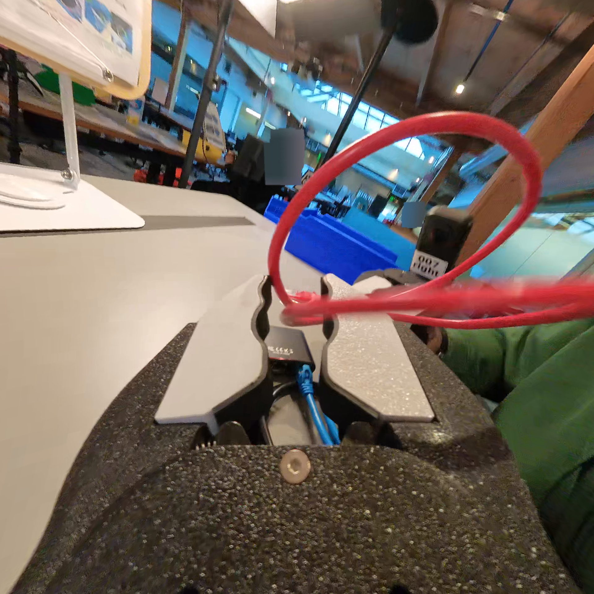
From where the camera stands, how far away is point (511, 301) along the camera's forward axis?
71mm

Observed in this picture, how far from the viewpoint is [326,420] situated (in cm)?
21.1

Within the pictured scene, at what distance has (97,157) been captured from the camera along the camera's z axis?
3317 millimetres

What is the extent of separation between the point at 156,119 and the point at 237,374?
580.1 cm

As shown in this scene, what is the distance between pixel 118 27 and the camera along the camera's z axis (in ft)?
1.064

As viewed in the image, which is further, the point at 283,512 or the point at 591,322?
the point at 591,322

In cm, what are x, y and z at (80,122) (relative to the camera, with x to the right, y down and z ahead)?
(-109.8, -88.6, 126.4)

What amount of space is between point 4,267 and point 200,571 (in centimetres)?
29.2

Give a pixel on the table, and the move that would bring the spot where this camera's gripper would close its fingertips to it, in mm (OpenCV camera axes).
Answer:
(128,289), offset (-171, 3, 111)

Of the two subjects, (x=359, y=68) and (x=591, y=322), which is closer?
(x=591, y=322)

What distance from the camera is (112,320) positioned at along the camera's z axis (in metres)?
0.215

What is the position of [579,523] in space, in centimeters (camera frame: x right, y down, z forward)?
(24.3, 19.5, 21.5)

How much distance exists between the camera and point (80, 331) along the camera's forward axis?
192mm

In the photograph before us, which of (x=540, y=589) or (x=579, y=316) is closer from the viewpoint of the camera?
(x=540, y=589)

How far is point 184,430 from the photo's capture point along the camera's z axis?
60 mm

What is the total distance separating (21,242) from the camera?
0.239 m

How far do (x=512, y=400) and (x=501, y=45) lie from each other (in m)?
4.891

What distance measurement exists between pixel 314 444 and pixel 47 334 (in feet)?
0.710
